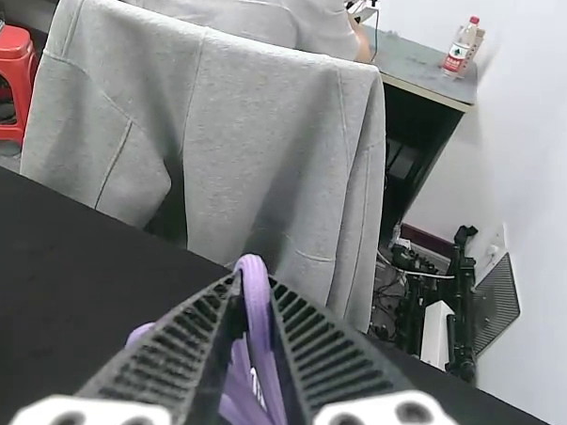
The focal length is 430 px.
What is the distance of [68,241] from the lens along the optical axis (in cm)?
52.5

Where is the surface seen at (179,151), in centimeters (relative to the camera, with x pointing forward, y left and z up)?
(68.7, 16.9, 9.8)

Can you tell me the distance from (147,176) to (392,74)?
1099 mm

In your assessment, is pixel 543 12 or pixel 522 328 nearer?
pixel 522 328

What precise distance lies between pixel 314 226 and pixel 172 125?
0.954ft

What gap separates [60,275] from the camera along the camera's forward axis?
48.6 cm

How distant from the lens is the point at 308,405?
0.08m

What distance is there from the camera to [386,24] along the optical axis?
5.894 feet

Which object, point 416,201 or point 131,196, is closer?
point 131,196

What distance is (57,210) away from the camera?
0.56 metres

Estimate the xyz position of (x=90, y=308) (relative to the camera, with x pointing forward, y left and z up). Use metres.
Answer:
(0.463, 0.209, -0.105)

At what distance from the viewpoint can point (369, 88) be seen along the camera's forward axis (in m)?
0.62

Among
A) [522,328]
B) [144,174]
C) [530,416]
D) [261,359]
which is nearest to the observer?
[261,359]

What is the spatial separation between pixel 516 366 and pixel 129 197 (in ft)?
3.18

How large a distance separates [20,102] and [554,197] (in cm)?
178.6

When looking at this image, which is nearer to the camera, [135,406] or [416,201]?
[135,406]

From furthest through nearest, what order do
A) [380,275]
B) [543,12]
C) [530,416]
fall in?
1. [380,275]
2. [543,12]
3. [530,416]

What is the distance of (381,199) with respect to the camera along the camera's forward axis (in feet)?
2.52

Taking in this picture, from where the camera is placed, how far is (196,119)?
62.4cm

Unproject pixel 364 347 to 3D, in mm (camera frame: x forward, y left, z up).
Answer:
(97, -18, -30)

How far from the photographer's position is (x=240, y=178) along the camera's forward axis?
2.209 ft

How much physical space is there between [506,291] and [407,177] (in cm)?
81.5

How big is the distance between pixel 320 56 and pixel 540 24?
127.3 centimetres
